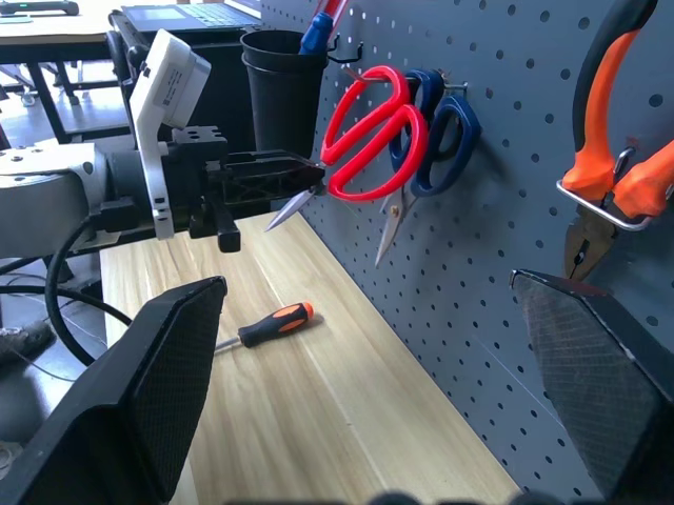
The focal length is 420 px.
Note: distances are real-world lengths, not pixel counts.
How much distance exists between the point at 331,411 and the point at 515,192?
0.253m

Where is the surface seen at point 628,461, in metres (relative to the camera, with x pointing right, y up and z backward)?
(0.046, -0.033, -0.065)

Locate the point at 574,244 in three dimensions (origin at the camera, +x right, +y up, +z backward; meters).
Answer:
(0.131, 0.005, -0.223)

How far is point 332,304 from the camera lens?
499mm

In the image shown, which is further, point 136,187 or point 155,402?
point 136,187

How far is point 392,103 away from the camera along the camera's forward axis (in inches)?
11.11

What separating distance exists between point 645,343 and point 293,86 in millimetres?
363

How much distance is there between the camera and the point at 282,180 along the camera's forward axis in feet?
0.942

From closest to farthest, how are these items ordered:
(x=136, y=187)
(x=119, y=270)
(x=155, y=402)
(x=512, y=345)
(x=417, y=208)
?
1. (x=155, y=402)
2. (x=136, y=187)
3. (x=512, y=345)
4. (x=417, y=208)
5. (x=119, y=270)

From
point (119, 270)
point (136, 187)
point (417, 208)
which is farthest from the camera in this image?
point (119, 270)

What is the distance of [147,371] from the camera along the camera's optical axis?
6.5 cm

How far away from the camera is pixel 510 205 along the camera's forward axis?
0.274 metres

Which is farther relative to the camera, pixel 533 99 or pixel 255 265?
pixel 255 265

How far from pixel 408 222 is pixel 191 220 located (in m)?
0.201

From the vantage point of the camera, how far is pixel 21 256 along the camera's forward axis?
23.4 cm

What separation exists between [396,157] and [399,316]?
0.191m

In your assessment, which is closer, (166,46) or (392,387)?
(166,46)

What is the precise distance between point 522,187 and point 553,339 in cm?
19.9

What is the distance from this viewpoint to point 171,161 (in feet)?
0.826

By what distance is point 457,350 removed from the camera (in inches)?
14.51

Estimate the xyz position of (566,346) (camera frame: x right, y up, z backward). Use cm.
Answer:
(4.6, -1.9, -8.2)

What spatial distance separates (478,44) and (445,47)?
0.031m

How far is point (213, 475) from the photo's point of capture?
34.1 cm
